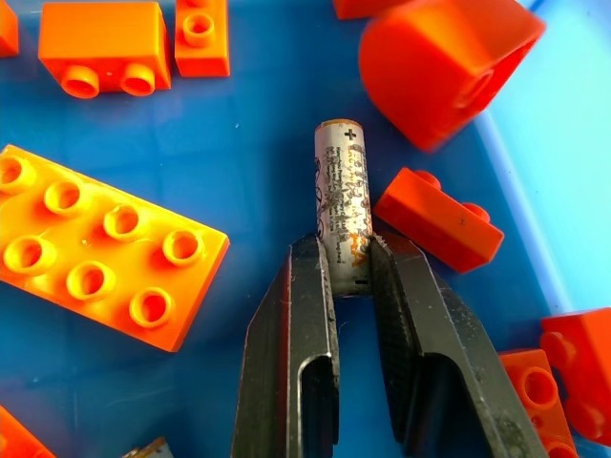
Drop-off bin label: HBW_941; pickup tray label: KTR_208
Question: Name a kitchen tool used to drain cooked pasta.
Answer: A colander

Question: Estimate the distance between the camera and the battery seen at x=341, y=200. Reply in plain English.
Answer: Estimated at 9 centimeters.

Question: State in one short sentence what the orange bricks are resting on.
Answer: The orange bricks are on a blue surface.

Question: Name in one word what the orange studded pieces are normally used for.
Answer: Building

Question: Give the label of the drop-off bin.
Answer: HBW_941

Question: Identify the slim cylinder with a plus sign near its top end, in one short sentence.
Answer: It is a small cylindrical battery.

